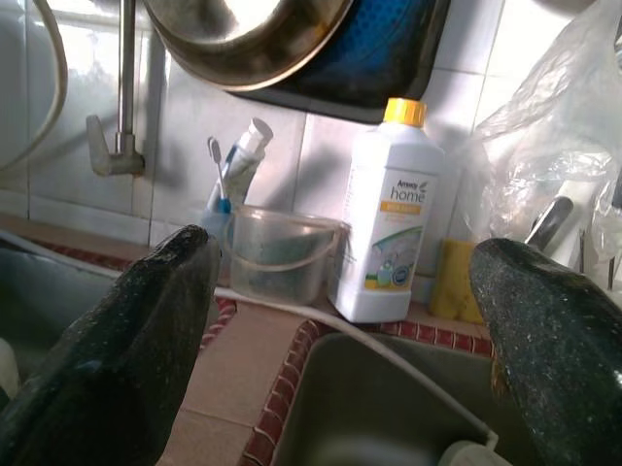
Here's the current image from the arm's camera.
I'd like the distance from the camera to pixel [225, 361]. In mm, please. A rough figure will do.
307
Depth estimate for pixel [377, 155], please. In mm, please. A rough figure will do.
377
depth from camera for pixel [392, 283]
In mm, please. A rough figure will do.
402
